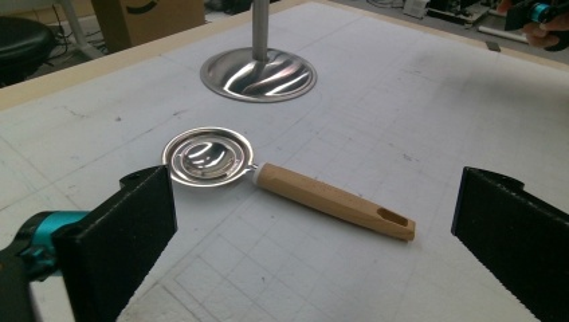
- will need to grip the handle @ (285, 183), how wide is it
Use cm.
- Something like 2 cm.
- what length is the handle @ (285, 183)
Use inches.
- My estimate is 5 in.
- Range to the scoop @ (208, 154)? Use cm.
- Somewhere near 24 cm.
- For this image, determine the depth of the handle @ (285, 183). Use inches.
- It's roughly 8 in from the lens.
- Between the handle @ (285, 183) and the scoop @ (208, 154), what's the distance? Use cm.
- They're about 7 cm apart.
